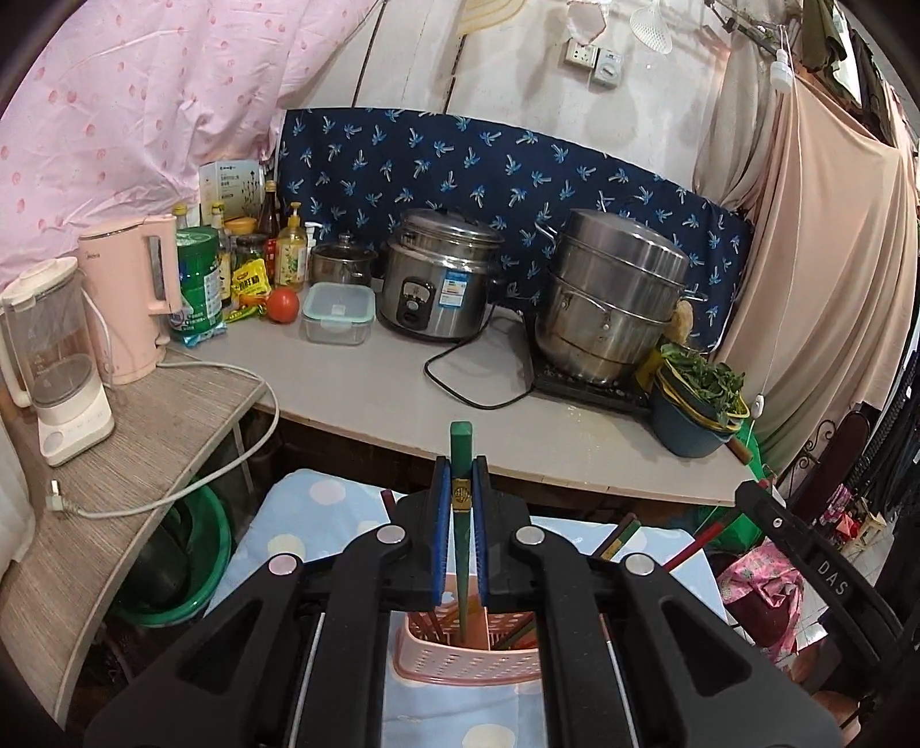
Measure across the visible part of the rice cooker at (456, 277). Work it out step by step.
Physical size: about 24.6 cm
Edge pixels: (387, 266), (499, 284)
Size in the image = sqrt((499 - 387)^2 + (284 - 266)^2) = 113 px
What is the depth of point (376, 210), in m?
0.914
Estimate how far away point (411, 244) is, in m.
0.672
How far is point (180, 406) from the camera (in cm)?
38.2
